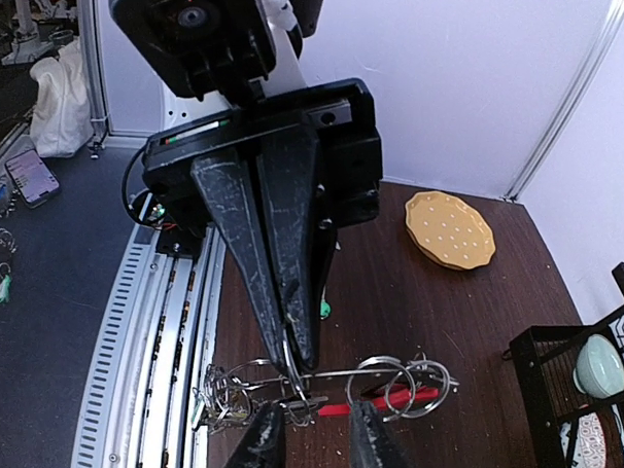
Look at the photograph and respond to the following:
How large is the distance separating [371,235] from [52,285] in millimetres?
529

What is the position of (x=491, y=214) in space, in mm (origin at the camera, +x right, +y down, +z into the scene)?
(408, -44, 724)

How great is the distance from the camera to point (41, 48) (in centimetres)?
80.5

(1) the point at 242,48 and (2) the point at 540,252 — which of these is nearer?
(1) the point at 242,48

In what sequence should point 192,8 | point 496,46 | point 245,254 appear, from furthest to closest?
point 496,46 → point 245,254 → point 192,8

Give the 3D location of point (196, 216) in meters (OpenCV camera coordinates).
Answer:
(-0.056, -0.008, 0.162)

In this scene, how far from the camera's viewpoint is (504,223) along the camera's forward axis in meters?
0.714

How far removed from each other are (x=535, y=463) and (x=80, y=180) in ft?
2.956

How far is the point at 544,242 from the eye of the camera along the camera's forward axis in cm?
70.2

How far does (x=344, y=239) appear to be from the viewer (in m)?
0.589

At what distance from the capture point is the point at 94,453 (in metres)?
0.292

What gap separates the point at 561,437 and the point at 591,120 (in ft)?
2.104

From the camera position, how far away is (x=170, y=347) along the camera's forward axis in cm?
40.7

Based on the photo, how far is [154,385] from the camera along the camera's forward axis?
37.0cm

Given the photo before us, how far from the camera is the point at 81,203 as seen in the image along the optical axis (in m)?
0.522

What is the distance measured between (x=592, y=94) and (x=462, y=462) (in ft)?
2.530

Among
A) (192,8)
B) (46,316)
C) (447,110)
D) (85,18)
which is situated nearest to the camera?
(192,8)

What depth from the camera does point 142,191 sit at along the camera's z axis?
1.862 feet

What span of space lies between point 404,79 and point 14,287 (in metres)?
0.773

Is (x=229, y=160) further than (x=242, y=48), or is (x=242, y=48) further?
(x=229, y=160)

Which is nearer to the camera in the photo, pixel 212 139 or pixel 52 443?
pixel 212 139

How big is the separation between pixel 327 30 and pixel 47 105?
0.554 meters

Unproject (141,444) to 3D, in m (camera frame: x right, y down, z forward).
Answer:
(-0.195, 0.242, 0.318)
